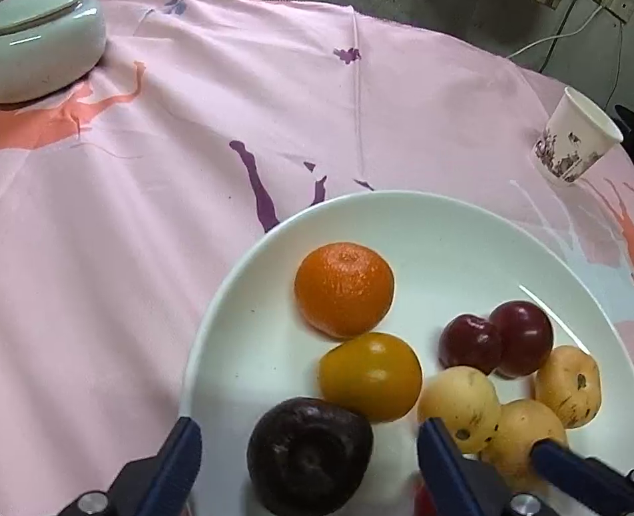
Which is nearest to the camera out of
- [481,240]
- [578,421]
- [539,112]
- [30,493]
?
[30,493]

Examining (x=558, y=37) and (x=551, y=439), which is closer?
(x=551, y=439)

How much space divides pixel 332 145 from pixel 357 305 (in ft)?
0.543

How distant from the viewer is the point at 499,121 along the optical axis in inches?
15.39

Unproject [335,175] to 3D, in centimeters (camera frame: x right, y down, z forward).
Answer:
(1.3, -5.5, 26.8)

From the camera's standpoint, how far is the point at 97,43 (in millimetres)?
298

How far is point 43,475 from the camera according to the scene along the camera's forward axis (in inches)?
5.02

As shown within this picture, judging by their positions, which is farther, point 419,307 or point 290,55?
point 290,55

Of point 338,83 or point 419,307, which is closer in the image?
point 419,307

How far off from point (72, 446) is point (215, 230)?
0.137 m

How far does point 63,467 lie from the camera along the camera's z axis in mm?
133

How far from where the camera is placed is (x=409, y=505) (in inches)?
5.98

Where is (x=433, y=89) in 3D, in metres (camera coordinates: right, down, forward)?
(0.121, -0.180, 0.394)

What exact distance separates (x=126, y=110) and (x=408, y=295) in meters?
0.247

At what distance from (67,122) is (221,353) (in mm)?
235

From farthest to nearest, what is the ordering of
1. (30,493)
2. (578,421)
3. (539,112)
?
(539,112), (578,421), (30,493)

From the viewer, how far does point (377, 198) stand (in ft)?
0.721

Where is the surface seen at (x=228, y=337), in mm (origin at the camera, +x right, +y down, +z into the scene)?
(-36, 31, 160)

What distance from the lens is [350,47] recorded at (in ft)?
1.320

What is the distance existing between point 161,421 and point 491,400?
14.2 cm

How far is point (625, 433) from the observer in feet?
0.578

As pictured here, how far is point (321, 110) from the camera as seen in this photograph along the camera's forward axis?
0.324m

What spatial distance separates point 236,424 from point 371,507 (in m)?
0.068
